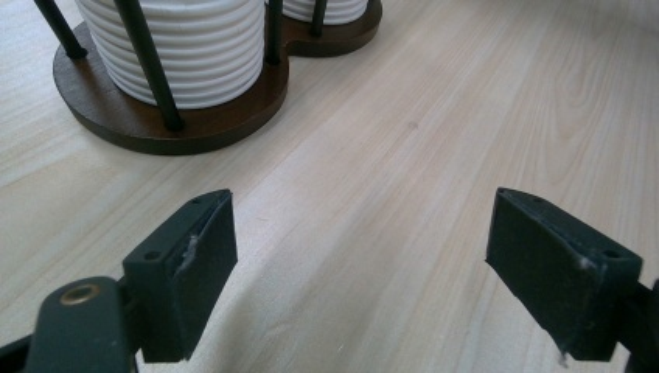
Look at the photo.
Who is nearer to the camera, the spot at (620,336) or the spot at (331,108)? The spot at (620,336)
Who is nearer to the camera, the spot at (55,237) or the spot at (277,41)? The spot at (55,237)
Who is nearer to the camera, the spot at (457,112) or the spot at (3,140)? The spot at (3,140)
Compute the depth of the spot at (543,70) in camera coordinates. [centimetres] 25.0 cm
